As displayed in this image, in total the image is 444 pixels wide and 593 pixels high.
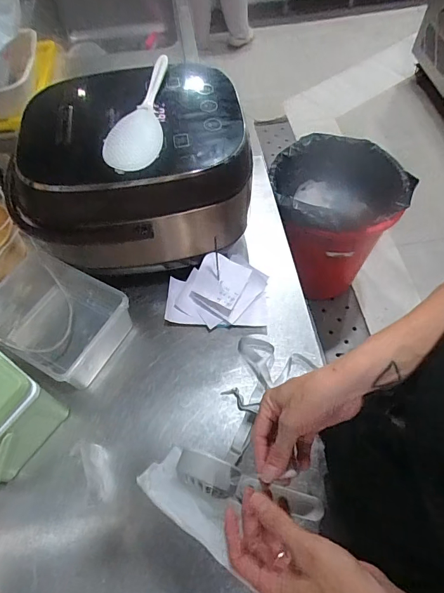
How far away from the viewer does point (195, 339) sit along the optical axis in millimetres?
631

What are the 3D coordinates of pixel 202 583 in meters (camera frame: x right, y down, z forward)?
(-0.024, 0.358, 0.477)

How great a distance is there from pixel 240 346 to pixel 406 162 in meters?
1.611

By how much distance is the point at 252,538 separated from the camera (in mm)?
393

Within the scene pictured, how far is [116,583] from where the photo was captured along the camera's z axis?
0.479m

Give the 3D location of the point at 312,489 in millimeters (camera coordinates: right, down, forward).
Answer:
(122, 260, 515)

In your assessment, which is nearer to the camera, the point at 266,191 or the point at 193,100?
the point at 193,100

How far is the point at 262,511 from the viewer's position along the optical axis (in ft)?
1.187

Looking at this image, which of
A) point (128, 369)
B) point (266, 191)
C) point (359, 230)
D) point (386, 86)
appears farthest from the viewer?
point (386, 86)

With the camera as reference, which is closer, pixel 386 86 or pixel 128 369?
pixel 128 369

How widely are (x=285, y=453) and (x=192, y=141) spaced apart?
397 millimetres

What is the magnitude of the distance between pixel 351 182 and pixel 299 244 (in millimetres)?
373

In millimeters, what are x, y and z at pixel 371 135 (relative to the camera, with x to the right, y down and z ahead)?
(782, -842, 1997)

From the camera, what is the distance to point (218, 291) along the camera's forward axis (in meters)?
0.595

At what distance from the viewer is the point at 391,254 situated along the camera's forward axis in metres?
1.635

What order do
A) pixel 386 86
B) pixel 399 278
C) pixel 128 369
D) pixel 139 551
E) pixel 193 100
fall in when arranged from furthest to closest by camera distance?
1. pixel 386 86
2. pixel 399 278
3. pixel 128 369
4. pixel 193 100
5. pixel 139 551

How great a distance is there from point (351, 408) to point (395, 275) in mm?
1329

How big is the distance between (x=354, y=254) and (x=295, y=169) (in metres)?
0.380

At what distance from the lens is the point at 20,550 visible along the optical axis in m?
0.514

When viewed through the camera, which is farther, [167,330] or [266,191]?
[266,191]

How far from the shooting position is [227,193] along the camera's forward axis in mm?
518

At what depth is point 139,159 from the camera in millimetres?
480

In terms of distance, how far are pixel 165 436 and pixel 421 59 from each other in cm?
242.9
